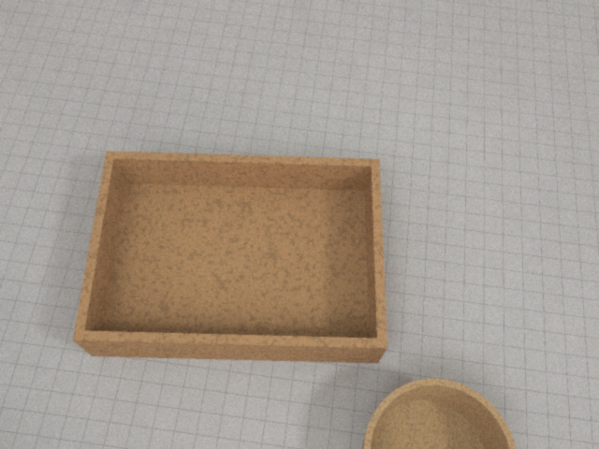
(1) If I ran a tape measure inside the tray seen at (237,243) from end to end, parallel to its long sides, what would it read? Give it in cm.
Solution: 12
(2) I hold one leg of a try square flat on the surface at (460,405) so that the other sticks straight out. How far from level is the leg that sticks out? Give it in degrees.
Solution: 5
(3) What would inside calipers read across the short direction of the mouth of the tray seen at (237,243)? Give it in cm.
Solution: 8
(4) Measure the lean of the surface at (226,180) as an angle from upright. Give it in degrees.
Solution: 0
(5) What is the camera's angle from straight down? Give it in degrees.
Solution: 25
